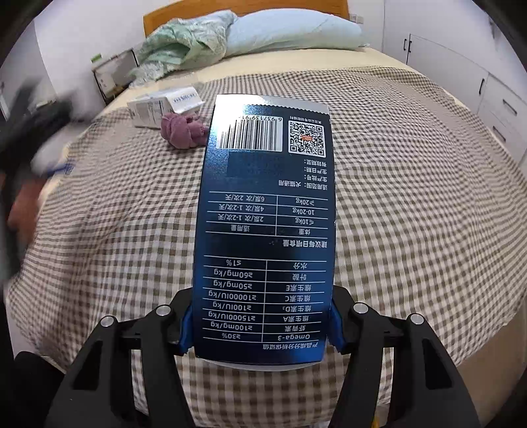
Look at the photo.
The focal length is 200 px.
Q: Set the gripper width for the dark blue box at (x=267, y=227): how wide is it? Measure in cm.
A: 6.4
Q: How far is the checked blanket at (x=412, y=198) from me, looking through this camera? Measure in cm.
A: 20.1
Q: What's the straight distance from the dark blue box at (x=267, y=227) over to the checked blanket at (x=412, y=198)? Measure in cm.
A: 21.8
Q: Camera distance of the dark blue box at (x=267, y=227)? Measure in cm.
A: 8.8
